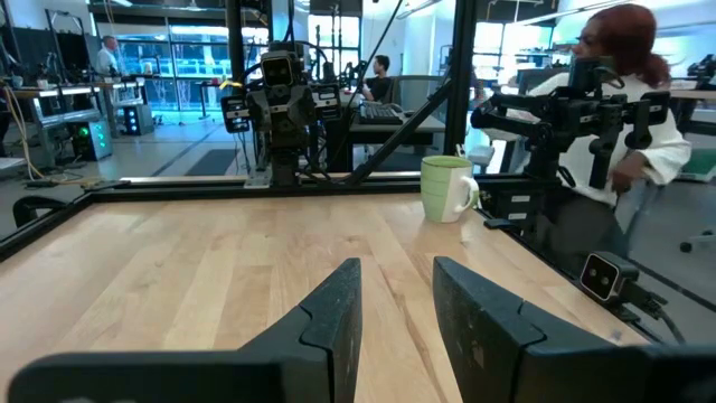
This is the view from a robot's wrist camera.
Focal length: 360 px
Of the spot at (43, 75) and the spot at (674, 233), the more remote from the camera is the spot at (43, 75).
In camera coordinates, the spot at (20, 125) has a depth of 3.98 m.
Seen from the camera, the spot at (378, 206) lies at a depth of 0.75 m.
